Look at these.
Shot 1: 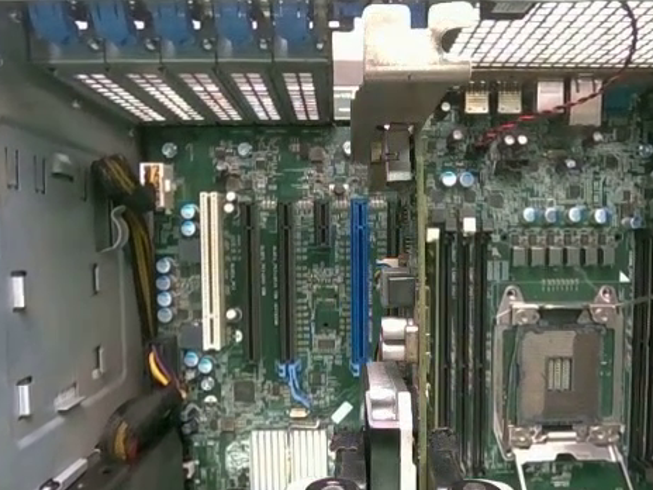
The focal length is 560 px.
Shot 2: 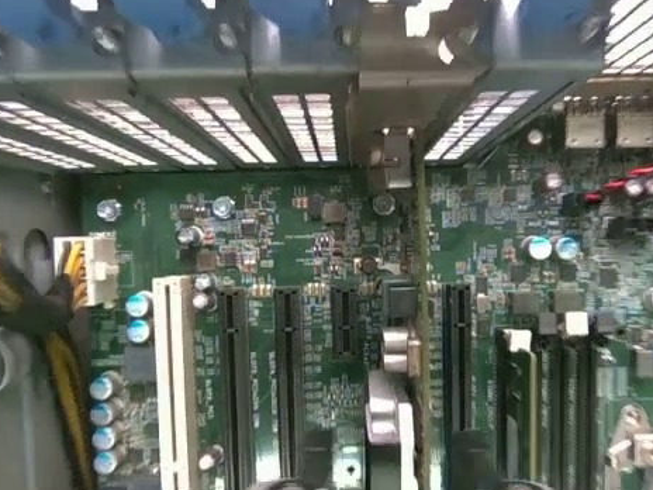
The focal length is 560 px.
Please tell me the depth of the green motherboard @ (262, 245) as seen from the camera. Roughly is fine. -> 205 mm
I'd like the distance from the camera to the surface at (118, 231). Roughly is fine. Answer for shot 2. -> 206 mm
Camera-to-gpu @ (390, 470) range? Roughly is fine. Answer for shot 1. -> 127 mm
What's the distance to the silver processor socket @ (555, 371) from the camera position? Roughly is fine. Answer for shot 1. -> 309 mm
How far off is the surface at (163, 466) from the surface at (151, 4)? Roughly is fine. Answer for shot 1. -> 204 mm
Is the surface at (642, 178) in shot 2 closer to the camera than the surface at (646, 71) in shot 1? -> yes
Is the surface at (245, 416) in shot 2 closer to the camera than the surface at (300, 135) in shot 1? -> yes
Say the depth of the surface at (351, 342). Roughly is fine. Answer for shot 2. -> 199 mm
